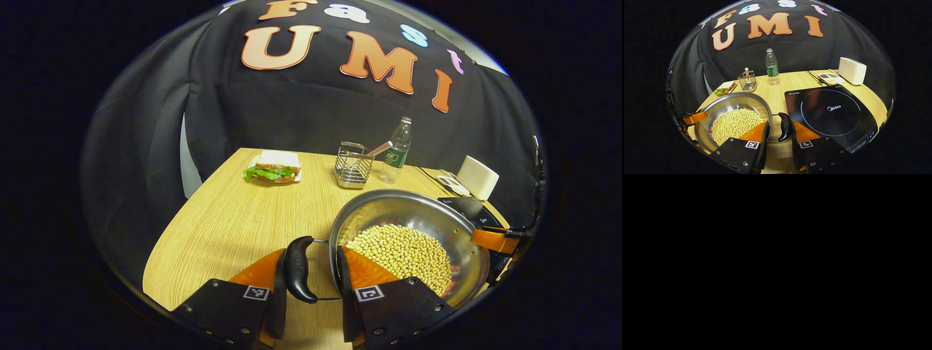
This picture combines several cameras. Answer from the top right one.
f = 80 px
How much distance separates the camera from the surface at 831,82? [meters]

That's 0.347 m.

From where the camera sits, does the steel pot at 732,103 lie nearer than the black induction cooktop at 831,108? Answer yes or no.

no

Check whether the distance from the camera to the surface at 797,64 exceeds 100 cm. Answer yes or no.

no

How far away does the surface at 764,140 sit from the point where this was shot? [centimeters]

It's about 8.0 cm away.

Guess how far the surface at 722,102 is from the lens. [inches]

Depth: 9.1 in.

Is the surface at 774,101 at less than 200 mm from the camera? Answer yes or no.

no

